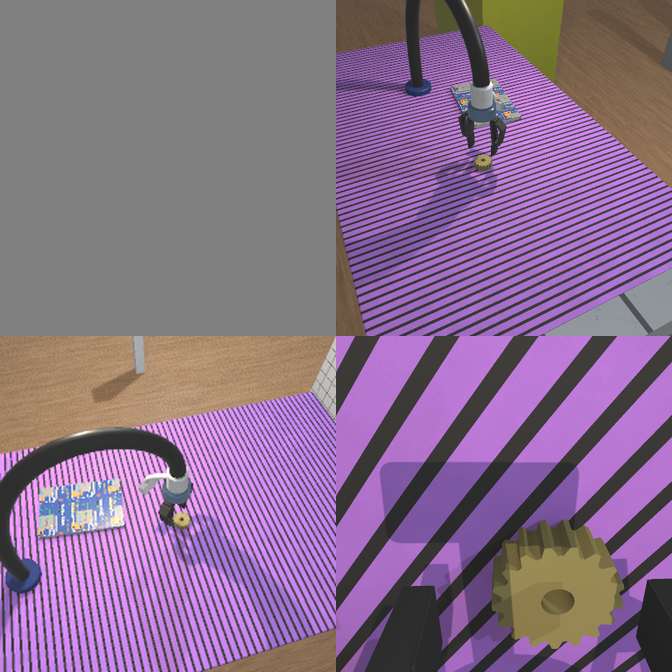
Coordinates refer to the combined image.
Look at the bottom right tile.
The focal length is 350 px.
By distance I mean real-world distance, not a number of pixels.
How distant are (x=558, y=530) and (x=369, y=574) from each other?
0.08m

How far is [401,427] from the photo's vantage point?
123mm

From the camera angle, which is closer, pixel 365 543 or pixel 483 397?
pixel 483 397

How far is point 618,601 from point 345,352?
128 mm

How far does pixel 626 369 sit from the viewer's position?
0.377ft

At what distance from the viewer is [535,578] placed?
0.423 ft

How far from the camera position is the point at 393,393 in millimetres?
118

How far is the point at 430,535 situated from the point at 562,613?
60 millimetres

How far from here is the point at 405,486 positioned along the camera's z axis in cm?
13.3

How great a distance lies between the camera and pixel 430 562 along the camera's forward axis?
14.9cm

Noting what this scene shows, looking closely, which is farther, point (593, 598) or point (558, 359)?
point (593, 598)

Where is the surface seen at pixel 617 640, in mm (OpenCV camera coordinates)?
(55, 66, 171)

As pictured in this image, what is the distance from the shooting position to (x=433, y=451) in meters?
0.13

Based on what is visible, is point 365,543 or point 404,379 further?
point 365,543

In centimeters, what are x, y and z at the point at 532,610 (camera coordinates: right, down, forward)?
(1.1, 4.1, 13.6)

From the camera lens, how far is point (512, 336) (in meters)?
0.11

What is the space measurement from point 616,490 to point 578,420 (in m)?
0.03
